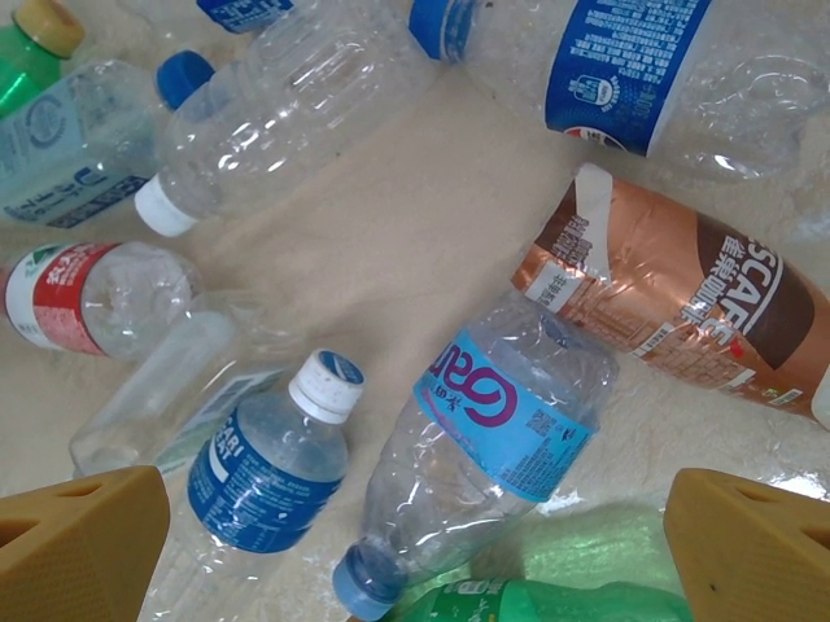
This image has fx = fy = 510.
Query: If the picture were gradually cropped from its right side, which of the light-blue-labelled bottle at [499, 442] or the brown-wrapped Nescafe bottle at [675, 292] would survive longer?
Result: The light-blue-labelled bottle
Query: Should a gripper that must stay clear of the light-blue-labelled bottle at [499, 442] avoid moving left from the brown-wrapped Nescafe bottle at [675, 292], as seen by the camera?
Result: Yes
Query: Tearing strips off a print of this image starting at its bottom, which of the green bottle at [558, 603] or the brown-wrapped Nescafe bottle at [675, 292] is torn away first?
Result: The green bottle
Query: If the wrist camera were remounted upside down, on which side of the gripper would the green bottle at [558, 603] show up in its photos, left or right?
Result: Left
